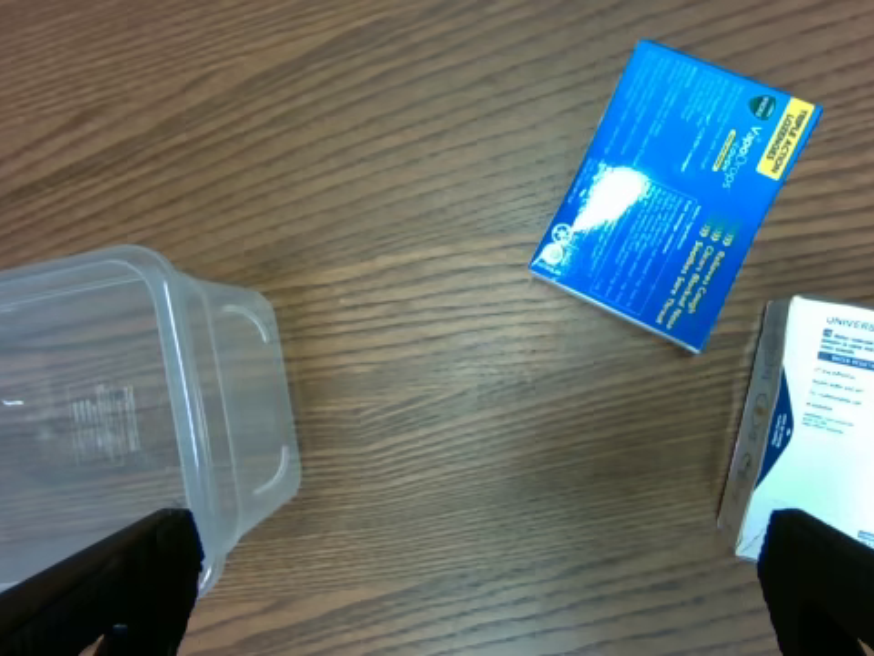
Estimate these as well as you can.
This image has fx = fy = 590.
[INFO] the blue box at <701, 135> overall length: 111 millimetres
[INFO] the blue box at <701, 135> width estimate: 77 millimetres
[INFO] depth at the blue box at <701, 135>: 247 millimetres
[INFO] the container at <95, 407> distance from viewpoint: 326 millimetres
